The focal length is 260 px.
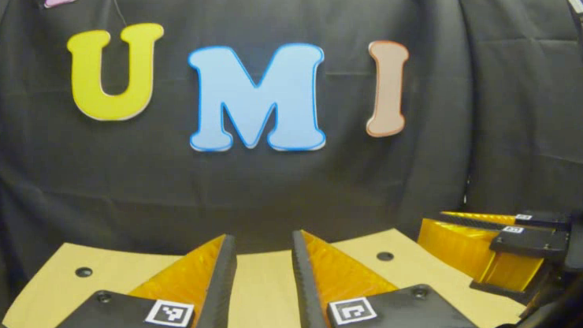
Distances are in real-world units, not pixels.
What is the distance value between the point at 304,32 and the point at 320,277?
759mm

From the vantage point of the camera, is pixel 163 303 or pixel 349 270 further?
pixel 349 270

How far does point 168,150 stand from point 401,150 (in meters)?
0.780

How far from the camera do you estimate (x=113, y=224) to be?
642 millimetres

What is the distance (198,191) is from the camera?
70.0 centimetres

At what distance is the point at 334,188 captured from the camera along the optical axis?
80.7 centimetres

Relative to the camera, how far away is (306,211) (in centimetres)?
79.9

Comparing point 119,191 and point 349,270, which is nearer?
point 349,270

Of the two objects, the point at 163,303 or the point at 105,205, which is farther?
the point at 105,205

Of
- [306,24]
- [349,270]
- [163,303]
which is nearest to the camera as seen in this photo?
[163,303]

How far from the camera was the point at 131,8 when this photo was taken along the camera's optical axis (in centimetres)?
51.7

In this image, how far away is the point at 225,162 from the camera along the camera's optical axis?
70.4 centimetres

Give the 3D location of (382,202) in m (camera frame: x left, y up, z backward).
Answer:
(-0.335, -0.167, -0.873)

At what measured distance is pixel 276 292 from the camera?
518 millimetres

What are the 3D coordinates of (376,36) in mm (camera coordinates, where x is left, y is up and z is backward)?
(-306, 470, -709)

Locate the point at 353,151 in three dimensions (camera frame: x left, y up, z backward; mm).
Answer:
(-202, 41, -798)

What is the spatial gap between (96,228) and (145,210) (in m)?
0.218

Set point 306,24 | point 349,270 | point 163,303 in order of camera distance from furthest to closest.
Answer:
point 306,24 → point 349,270 → point 163,303

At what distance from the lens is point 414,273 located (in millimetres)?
563

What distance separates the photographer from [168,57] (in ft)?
1.956

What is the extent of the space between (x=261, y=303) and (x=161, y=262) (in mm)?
306

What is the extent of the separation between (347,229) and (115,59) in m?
0.997

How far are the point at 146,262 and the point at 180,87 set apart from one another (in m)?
0.578
